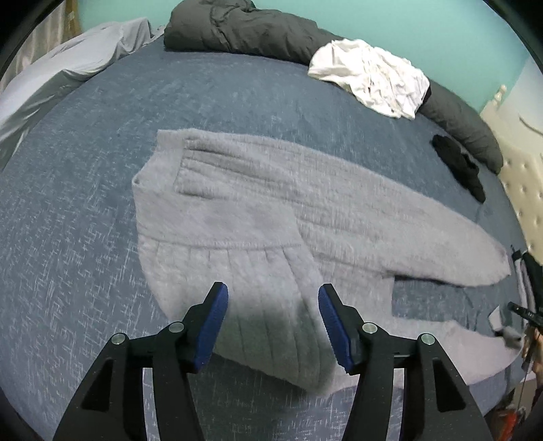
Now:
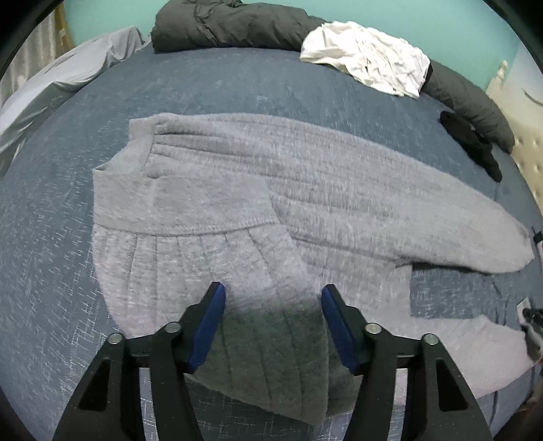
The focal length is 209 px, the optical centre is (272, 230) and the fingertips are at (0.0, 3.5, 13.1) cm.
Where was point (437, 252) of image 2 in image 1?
[415, 268]
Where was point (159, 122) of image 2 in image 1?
[189, 137]
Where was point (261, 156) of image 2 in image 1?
[282, 182]
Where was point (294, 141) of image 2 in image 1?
[308, 168]
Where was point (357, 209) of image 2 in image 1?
[356, 232]
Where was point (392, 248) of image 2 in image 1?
[381, 264]
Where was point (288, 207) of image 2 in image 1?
[308, 231]
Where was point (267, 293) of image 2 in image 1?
[294, 296]
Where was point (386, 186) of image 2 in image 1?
[379, 212]
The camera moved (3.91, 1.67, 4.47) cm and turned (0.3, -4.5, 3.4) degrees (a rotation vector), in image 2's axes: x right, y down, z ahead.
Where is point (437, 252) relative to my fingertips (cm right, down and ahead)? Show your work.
Match in image 1: (415, 268)
Lens distortion: too large to triangulate
Depth ≈ 16.9 cm
Right of the camera ≈ 17.4 cm
Down from the camera ≈ 2.3 cm
Offset = (right, down, depth) − fingertips = (17.4, 2.3, 16.9) − (0.0, 3.5, 13.1) = (17.4, -1.2, 3.8) cm
Between the fingers? no
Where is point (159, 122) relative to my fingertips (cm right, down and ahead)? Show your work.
Match in image 1: (189, 137)
Lens distortion: too large to triangulate
Depth ≈ 19.3 cm
Right of the camera ≈ -13.2 cm
Down from the camera ≈ -12.6 cm
Offset = (right, down, depth) − fingertips = (-13.2, -12.6, 19.3) − (0.0, 3.5, 13.1) = (-13.2, -16.1, 6.2) cm
Between the fingers? no
